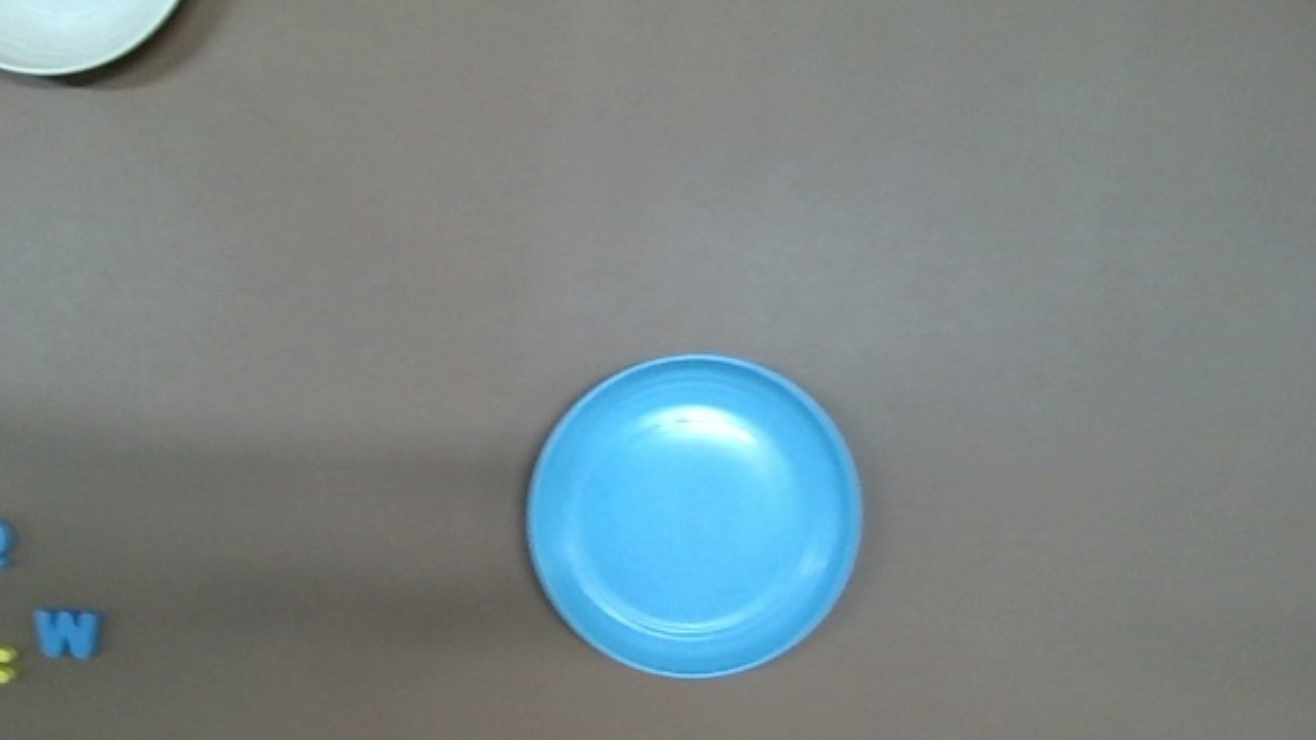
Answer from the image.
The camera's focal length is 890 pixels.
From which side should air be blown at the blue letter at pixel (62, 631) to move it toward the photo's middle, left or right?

left

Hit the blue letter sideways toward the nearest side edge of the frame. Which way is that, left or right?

left

